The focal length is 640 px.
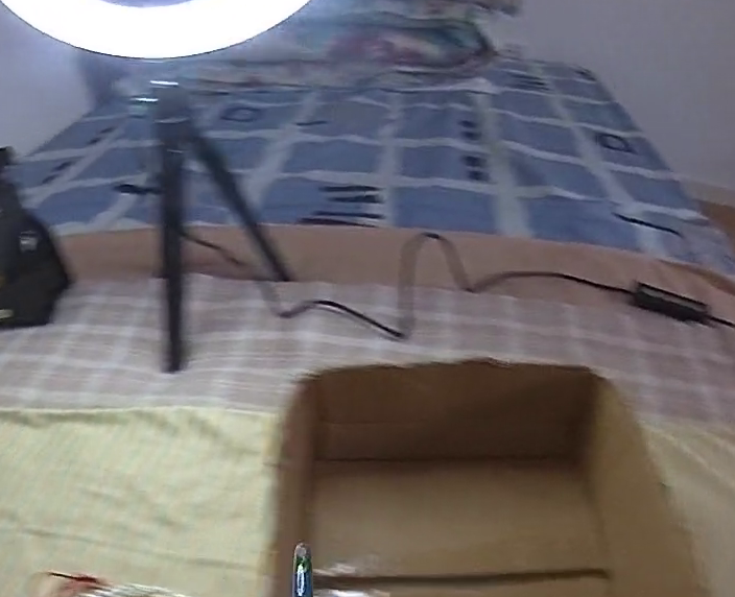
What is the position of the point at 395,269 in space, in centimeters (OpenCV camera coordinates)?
(2.3, -2.4, 53.9)

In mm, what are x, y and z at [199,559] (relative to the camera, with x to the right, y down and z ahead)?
(-84, 130, 297)

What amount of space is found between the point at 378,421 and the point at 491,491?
7.1 centimetres

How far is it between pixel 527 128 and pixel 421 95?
0.212 meters

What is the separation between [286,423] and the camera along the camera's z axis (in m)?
0.293

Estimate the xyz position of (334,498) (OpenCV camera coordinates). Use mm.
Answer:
(-17, 104, 325)

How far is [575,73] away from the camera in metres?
1.364

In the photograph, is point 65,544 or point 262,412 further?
point 262,412

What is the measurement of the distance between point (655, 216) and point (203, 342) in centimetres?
54.1

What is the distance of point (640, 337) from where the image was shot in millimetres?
468

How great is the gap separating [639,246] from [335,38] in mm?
686

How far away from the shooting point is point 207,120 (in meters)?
0.980

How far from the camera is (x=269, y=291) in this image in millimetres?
512

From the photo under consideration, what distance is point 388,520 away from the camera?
0.314 meters

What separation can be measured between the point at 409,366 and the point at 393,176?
47.6 centimetres

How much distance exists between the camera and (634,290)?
0.518 m

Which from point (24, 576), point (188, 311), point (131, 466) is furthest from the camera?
point (188, 311)

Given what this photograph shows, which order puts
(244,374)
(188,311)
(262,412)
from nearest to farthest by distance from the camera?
1. (262,412)
2. (244,374)
3. (188,311)

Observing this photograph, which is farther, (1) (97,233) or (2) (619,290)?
(1) (97,233)

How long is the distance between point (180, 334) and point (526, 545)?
0.900 feet

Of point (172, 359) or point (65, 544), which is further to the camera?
point (172, 359)

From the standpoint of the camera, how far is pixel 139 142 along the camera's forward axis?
0.916 metres

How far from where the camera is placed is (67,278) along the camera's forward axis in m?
0.525
